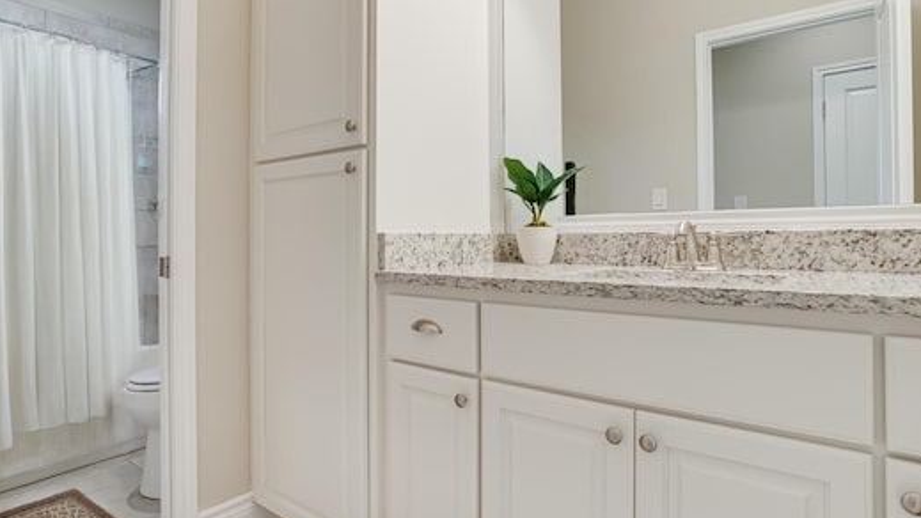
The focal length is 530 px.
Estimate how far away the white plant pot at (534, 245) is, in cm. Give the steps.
Edge pixels: (515, 235), (558, 235)
Real size ≈ 13.0 cm
Size in pixels = 558 - 515 = 43 px
Distance = focal length * real size / size in pixels = 530 * 13.0 / 43 = 160.2 cm
